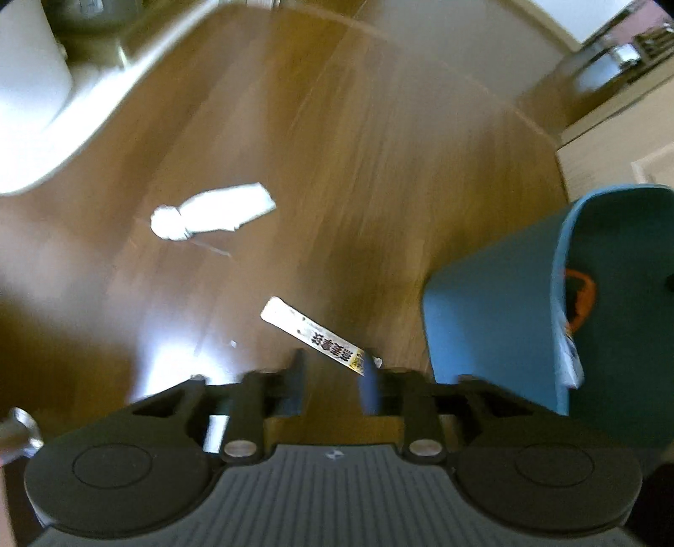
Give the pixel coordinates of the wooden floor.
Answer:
[337,168]

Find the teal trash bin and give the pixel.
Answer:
(484,319)

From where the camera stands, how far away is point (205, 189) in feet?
1.197

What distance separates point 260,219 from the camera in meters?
0.372

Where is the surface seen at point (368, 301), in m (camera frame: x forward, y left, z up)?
(0.376, -0.038, -0.023)

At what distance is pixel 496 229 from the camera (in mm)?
438

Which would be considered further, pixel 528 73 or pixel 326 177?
pixel 528 73

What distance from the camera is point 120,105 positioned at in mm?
361

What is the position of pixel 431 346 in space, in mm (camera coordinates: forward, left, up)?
(362, -114, -77)

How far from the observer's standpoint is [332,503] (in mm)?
46

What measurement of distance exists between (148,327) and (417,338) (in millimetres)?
325

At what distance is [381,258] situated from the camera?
39.0cm

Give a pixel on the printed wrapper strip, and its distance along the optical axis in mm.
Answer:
[314,336], 354 mm

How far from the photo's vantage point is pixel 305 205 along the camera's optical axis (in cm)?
38.5

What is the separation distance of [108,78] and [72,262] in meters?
0.329

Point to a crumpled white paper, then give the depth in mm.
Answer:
(210,210), 359 mm

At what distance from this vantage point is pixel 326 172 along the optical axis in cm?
40.0

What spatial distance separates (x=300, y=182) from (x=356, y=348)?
0.716 feet

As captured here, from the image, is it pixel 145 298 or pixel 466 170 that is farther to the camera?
pixel 466 170

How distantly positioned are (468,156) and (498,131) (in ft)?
0.409
